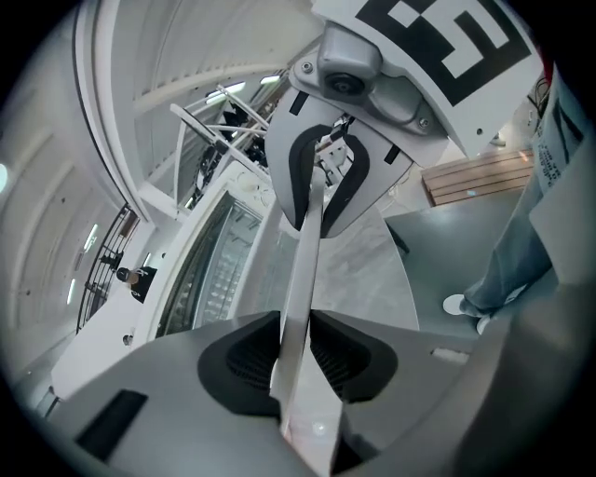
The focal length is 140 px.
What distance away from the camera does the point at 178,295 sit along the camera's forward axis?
16.7 cm

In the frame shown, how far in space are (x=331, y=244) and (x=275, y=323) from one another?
0.854 ft

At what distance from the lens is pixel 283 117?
78mm

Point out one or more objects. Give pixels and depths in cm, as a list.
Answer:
- handle [304,252]: 10.6 cm

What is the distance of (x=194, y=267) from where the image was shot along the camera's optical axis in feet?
0.656

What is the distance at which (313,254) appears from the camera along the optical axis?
10.7 centimetres

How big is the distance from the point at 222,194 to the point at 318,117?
0.777 feet

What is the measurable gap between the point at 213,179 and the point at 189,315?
1.362 meters

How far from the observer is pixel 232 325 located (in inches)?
2.84

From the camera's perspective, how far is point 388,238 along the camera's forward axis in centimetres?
22.9

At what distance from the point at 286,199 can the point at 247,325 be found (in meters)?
0.100

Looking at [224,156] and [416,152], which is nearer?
[416,152]

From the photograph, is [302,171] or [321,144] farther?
[321,144]

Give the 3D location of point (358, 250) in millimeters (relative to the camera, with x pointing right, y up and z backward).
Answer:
(120, -20, -268)

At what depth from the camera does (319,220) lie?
0.123m

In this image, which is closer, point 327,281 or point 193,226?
point 193,226

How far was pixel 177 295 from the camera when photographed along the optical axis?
165mm

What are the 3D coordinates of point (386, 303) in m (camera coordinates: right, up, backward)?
(0.132, -0.094, -0.179)
